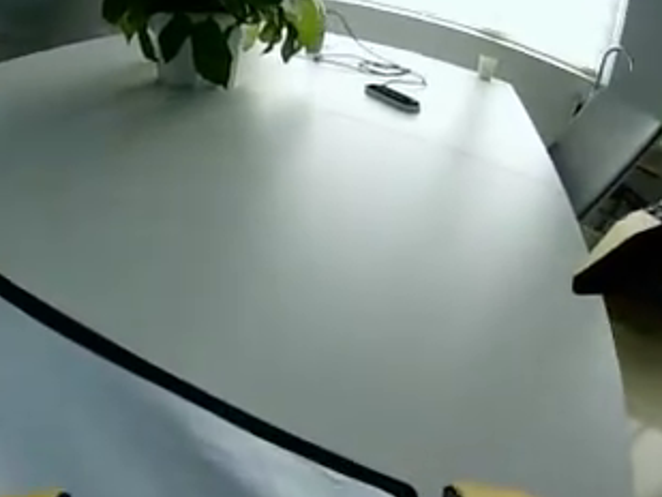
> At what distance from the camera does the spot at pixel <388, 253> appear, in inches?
14.1 in
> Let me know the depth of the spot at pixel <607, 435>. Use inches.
9.4 in
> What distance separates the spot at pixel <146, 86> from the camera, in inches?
26.0 in
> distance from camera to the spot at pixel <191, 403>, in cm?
19.3 cm
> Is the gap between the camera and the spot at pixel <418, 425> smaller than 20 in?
yes
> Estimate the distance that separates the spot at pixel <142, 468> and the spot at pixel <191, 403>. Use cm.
4.1 cm
